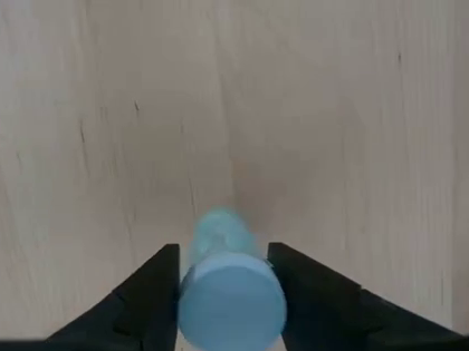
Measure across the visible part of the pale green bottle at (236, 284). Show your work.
Real size ≈ 2.3 cm
Endpoints: (182, 281), (280, 287)
Apparent size = sqrt((280 - 182)^2 + (287 - 281)^2) = 98 px
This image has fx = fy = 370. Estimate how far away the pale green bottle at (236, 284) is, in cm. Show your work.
Depth = focal length * real size / apparent size = 370 * 2.3 / 98 = 8.7 cm
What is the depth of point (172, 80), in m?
0.145
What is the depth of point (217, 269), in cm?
8.4
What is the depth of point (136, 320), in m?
0.063
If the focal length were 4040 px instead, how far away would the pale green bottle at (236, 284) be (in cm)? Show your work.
Depth = focal length * real size / apparent size = 4040 * 2.3 / 98 = 94.8 cm
